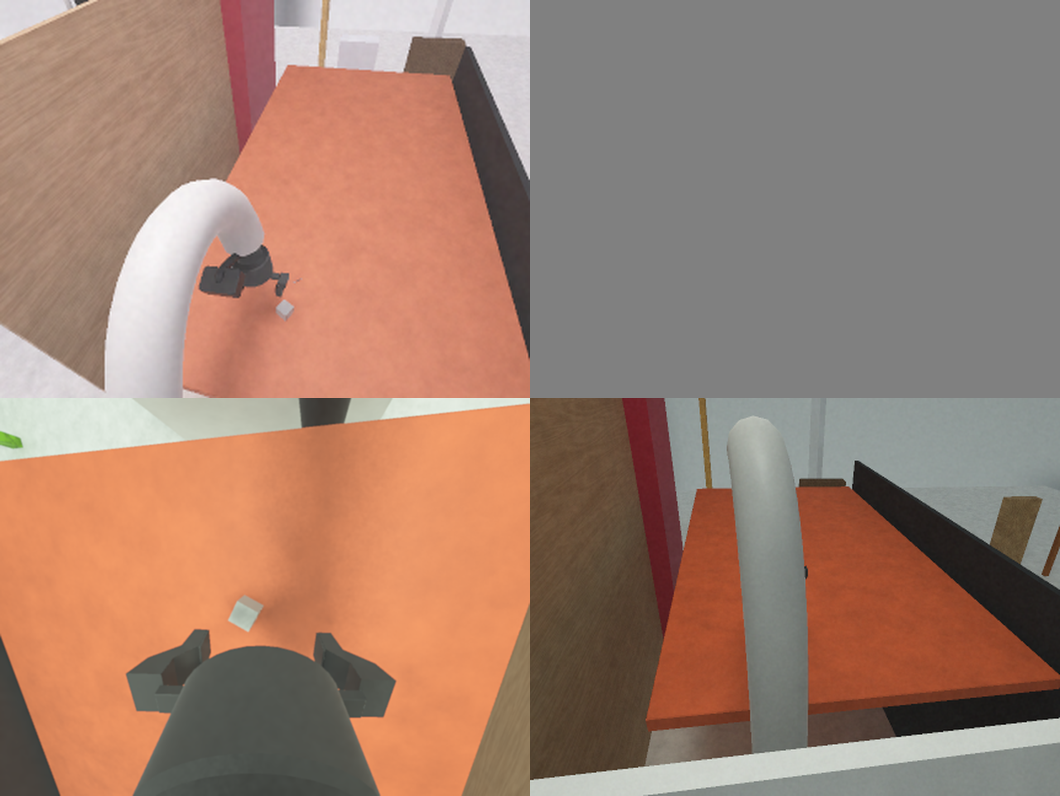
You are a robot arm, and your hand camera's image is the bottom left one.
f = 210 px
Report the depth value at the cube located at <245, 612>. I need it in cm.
The depth at the cube located at <245, 612> is 24.2 cm.

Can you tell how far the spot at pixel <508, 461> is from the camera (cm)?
The spot at pixel <508, 461> is at a depth of 18.1 cm.

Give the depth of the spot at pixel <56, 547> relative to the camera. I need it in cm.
The range from the camera to the spot at pixel <56, 547> is 31.1 cm.

